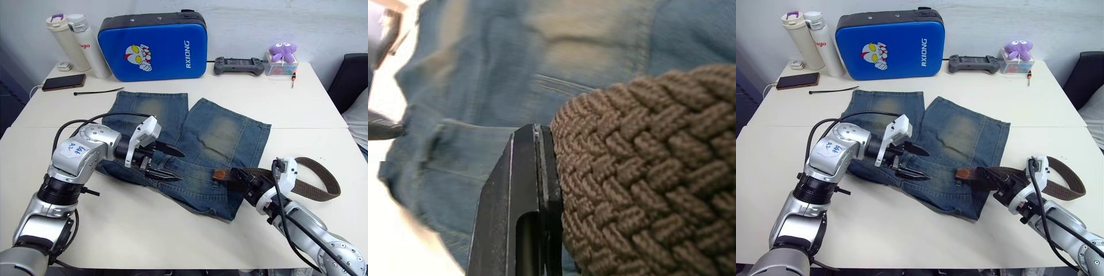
What depth would a depth sensor at the camera report for the braided belt at (648, 194), in centimeters? Answer in JSON.
Answer:
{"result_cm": 5.6}
Compute the depth of pixel (607, 80) in camera coordinates. (Unit: centimeters) Answer in JSON.
Answer:
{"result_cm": 18.1}
What depth does the camera see pixel (375, 123) at, in centimeters? Answer in JSON.
Answer:
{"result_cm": 20.1}
